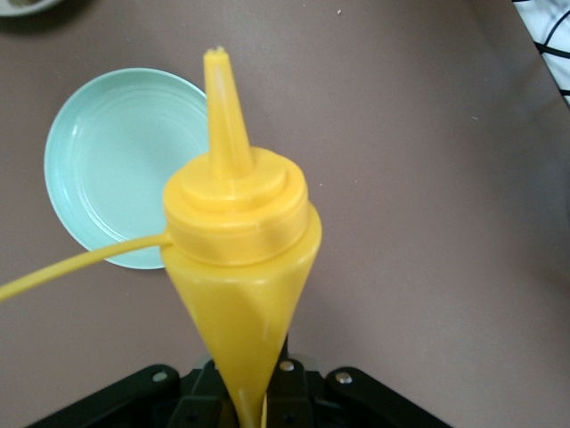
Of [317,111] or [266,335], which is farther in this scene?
[317,111]

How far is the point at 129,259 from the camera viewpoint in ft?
1.165

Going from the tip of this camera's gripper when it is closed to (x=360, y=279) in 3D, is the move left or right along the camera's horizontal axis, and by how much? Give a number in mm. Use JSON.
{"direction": "right", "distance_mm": 90}

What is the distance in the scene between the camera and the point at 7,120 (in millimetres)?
369

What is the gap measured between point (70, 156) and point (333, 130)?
0.275 m

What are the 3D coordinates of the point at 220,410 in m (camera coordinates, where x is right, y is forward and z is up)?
(-0.018, 0.091, -0.052)

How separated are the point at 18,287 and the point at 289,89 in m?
0.338

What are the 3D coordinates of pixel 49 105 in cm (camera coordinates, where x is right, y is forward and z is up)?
(-25.5, 36.6, 11.8)

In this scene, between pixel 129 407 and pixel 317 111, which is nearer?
pixel 129 407

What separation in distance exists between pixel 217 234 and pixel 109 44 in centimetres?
37.5

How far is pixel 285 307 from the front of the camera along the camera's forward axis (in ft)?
0.301

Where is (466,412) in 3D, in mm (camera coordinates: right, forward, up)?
(201, 384, -221)

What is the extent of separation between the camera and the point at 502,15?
345 mm

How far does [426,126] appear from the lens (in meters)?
0.357

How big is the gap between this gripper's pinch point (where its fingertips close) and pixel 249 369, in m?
0.063

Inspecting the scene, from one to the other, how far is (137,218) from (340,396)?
32.1 centimetres

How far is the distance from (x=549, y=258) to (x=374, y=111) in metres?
0.245

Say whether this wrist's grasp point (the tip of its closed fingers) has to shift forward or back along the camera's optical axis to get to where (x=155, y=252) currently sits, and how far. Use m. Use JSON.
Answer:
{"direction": "forward", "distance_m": 0.197}

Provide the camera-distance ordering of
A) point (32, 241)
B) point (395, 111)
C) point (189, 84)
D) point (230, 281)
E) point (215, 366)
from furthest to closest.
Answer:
1. point (32, 241)
2. point (395, 111)
3. point (189, 84)
4. point (215, 366)
5. point (230, 281)

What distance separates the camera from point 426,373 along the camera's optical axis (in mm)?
381

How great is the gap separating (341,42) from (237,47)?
4.23 inches

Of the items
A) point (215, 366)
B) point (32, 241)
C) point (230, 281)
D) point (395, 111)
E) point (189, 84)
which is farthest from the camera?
point (32, 241)

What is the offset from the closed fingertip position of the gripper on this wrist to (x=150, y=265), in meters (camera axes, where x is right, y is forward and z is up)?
(-0.129, 0.188, 0.009)

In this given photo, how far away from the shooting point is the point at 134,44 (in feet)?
1.171

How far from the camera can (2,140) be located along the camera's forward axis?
371 millimetres

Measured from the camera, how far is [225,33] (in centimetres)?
35.4

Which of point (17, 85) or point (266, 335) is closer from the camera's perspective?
point (266, 335)
